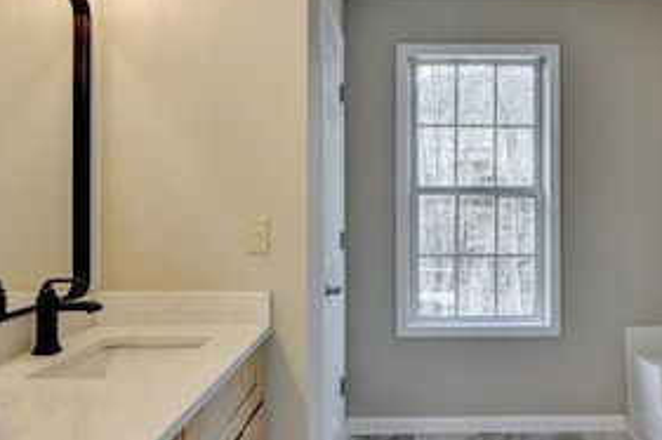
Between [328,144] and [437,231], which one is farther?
[437,231]

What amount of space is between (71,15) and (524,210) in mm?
2466

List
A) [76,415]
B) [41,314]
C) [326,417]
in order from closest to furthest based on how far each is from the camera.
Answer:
[76,415]
[41,314]
[326,417]

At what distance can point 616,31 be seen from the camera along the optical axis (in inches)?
144

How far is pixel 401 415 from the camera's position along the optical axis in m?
3.82

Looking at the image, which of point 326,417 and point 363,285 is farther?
point 363,285

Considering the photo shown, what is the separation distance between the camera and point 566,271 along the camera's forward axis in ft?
12.2

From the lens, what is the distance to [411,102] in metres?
3.79

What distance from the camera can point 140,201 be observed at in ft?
7.59

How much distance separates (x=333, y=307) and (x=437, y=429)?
3.59 ft

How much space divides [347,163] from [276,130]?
5.22ft

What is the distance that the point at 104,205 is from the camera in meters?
2.32

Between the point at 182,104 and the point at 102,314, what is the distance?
2.25 ft

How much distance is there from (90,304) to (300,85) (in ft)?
2.86

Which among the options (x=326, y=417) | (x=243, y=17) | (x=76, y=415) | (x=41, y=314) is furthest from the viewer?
(x=326, y=417)

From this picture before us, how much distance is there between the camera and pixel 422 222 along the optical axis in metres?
3.84

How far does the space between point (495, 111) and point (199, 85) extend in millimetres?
2000

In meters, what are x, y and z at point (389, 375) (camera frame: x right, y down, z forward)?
(0.34, 0.84, 3.83)

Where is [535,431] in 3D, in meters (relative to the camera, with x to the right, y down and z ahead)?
(1.12, 1.15, 3.71)

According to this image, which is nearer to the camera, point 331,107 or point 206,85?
point 206,85

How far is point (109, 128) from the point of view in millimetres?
2316

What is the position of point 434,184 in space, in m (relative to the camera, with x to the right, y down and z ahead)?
(0.58, -0.20, 3.82)

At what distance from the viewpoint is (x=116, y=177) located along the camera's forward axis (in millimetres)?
2321
